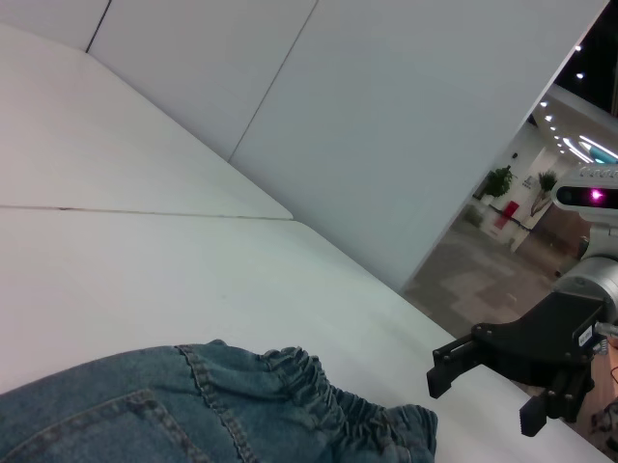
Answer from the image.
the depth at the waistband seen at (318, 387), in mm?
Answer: 424 mm
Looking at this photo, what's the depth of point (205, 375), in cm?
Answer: 35.9 cm
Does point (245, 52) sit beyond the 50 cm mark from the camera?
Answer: Yep
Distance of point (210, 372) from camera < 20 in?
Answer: Yep
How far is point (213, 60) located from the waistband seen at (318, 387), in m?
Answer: 0.763 m
